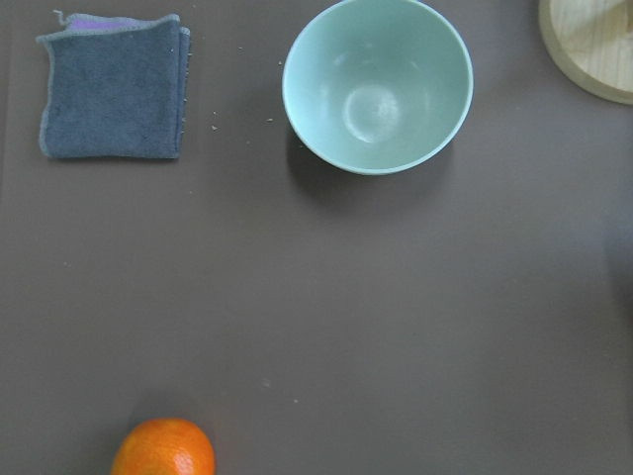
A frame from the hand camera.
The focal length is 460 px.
**Question:** How far into the scene is pixel [462, 458], counting from the camera?
**Answer:** 0.344 m

**Question:** What distance separates pixel [367, 164] from pixel [462, 458]?
**Answer:** 0.234 m

**Question:** Need depth of pixel [297, 205] from the camera.
**Answer:** 0.381 m

